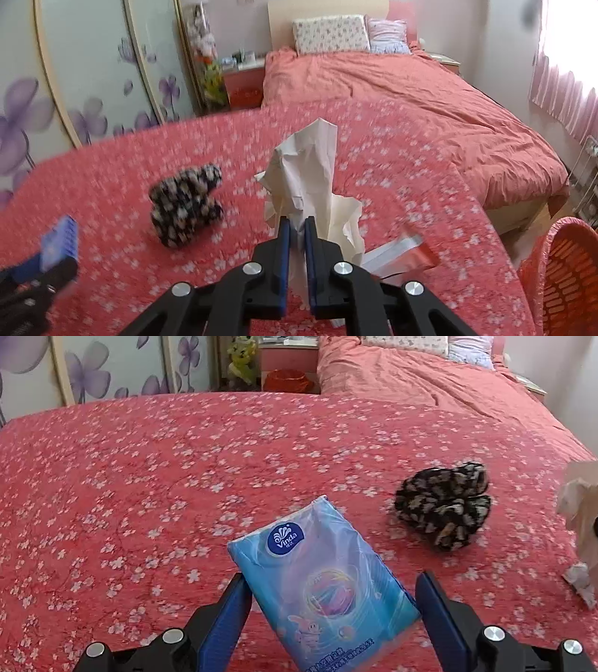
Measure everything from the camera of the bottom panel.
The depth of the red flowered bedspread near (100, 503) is 8.1 inches.
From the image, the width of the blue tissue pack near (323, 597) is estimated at 2.0 inches.
